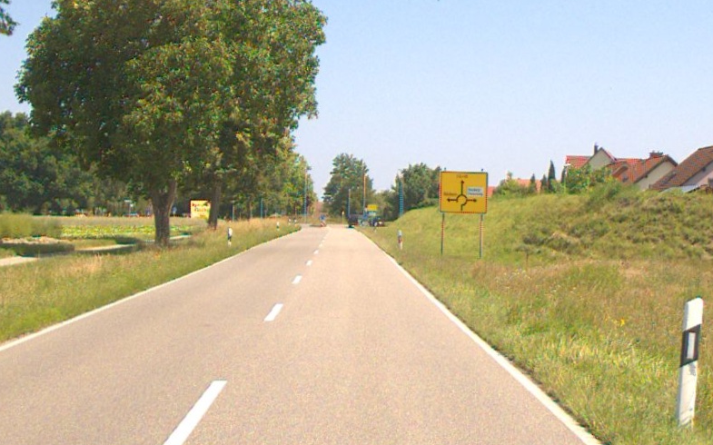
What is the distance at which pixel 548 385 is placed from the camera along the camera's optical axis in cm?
1346

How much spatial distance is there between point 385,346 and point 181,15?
3965cm

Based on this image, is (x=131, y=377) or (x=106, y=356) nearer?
(x=131, y=377)

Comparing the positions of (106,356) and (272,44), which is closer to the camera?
(106,356)

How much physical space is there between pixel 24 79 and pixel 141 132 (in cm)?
850

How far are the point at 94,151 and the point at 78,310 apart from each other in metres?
36.4

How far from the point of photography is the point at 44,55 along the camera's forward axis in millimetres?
57276

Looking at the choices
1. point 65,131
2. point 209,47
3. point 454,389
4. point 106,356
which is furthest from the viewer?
point 65,131

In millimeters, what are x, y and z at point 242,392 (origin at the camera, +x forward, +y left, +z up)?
(12530, 970, -1384)

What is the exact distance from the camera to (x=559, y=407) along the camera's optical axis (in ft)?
39.8

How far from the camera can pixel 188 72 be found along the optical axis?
5411 cm

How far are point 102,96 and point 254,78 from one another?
640 cm

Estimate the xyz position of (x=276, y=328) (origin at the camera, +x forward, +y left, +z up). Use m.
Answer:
(19.52, 1.06, -1.34)

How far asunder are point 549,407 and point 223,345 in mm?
5926

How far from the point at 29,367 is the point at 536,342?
17.3 ft

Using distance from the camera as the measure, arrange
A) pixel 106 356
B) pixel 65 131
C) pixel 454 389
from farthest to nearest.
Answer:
pixel 65 131 > pixel 106 356 > pixel 454 389

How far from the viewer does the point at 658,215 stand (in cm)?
5432

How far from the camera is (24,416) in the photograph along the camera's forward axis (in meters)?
11.2

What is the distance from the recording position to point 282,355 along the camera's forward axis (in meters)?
15.9

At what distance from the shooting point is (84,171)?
61.4 meters

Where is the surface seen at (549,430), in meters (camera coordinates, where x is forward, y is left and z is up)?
(10.74, -1.42, -1.45)

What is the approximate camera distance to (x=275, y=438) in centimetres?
1005

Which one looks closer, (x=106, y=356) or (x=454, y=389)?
(x=454, y=389)
